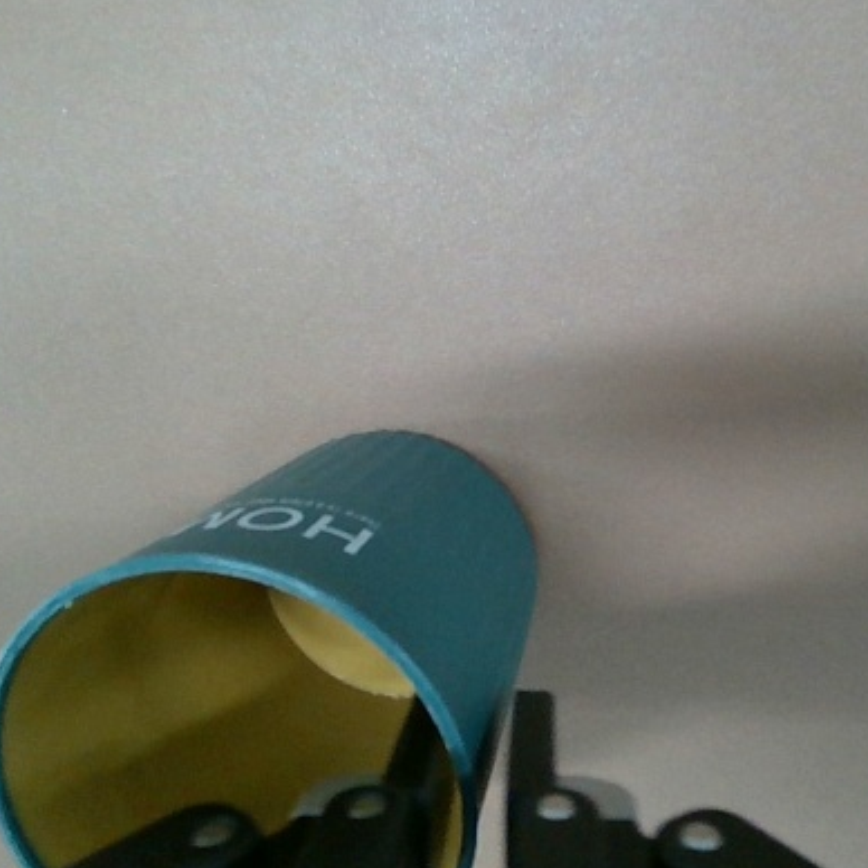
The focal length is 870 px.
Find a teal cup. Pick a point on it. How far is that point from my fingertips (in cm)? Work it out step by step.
Where the fingertips would meet: at (487, 743), depth ≈ 16.4 cm
Teal cup: at (242, 665), depth ≈ 20.2 cm
Ahead = object depth - fingertip depth = 20.2 - 16.4 = 3.8 cm
Right of the fingertips ≈ -6.0 cm
Down from the fingertips ≈ -0.4 cm
Straight-line distance = sqrt(ahead^2 + right^2 + down^2) = sqrt(3.8^2 + (-6.0)^2 + (-0.4)^2) = 7.1 cm
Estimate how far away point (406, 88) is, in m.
0.200
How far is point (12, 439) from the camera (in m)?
0.233
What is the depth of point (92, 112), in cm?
21.1
